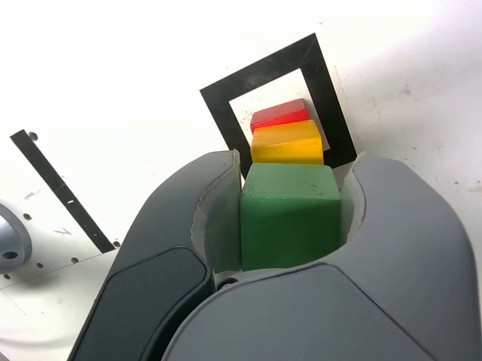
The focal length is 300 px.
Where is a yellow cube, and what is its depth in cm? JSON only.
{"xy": [291, 142], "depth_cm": 16.7}
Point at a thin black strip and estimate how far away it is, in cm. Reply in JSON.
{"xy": [20, 138], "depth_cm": 27.9}
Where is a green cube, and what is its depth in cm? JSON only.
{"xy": [290, 201], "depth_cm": 10.9}
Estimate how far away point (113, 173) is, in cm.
28.2
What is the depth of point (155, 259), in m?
0.072
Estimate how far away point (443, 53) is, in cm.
20.6
